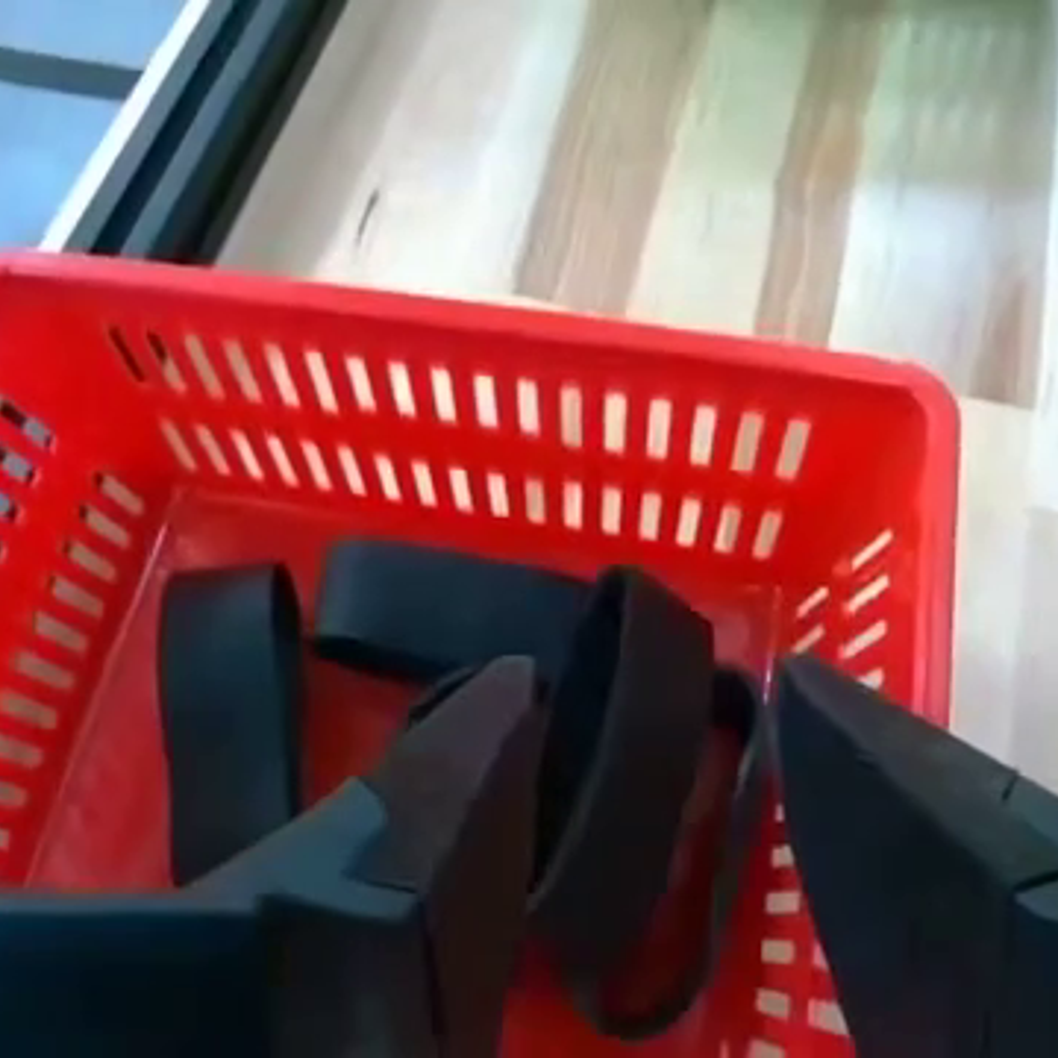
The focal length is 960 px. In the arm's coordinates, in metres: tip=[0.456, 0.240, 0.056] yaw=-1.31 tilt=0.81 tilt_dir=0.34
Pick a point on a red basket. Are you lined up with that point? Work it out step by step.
Red basket: at (515, 330)
Going straight down, the gripper lands at: (669, 765)
Error right in the picture ≈ -0.019 m
Error up in the picture ≈ 0.056 m
Picture right, in the arm's axes = (cos(yaw), sin(yaw)) = (cos(-1.31), sin(-1.31)) = (0.258, -0.966)
Picture up, in the arm's axes = (-sin(yaw), cos(yaw)) = (0.966, 0.258)
Move = error right × picture right + error up × picture up = -0.019 × (0.258, -0.966) + 0.056 × (0.966, 0.258) = (0.049, 0.033) m
New position = tip + move = (0.456, 0.240) + (0.049, 0.033) = (0.505, 0.273) m
Distance to move = √(0.049² + 0.033²) = 0.059 m
Lined up (within 0.02 m)? 0.059 ≥ 0.02, so no
